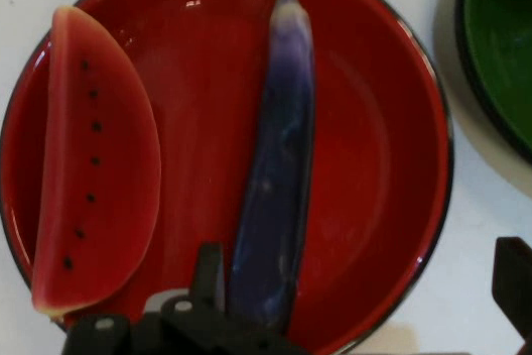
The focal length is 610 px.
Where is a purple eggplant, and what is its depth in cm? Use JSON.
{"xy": [278, 172], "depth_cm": 31.5}
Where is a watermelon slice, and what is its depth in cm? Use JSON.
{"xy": [97, 172], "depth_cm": 30.2}
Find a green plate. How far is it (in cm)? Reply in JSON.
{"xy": [515, 82], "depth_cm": 33.5}
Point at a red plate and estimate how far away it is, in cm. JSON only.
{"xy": [374, 133], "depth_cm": 34.6}
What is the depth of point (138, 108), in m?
0.335
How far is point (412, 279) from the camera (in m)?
0.296
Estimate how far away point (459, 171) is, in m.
0.337
